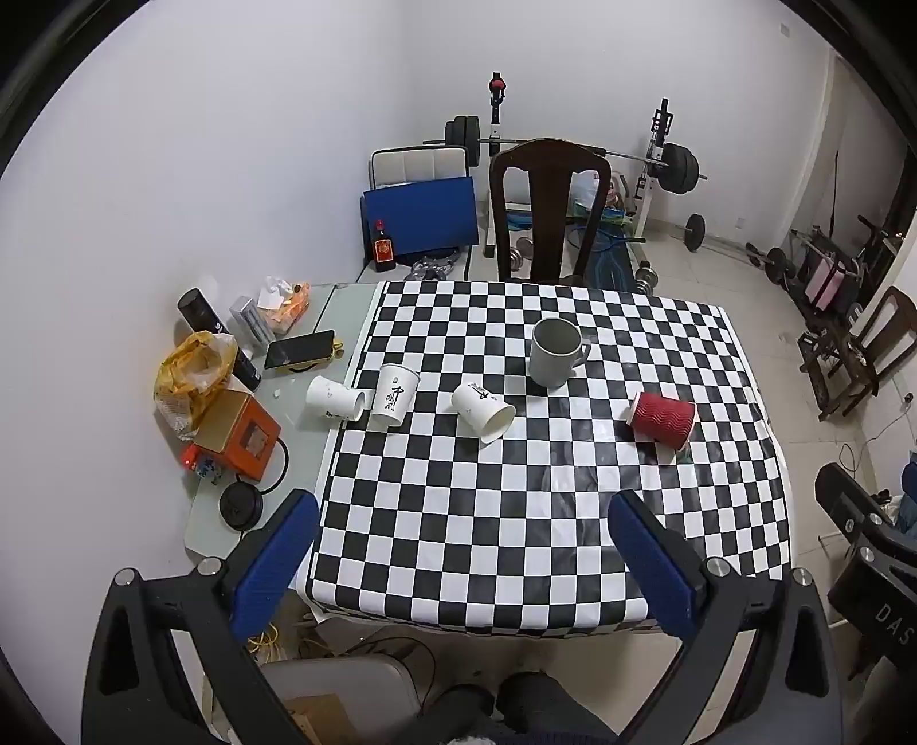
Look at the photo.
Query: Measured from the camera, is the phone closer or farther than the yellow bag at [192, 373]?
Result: farther
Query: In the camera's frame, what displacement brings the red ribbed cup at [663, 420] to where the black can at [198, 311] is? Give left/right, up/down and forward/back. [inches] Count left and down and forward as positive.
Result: (30.6, -7.2, -1.4)
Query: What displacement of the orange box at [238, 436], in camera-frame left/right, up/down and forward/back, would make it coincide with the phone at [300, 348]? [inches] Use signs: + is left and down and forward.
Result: (-0.7, -6.3, 8.0)
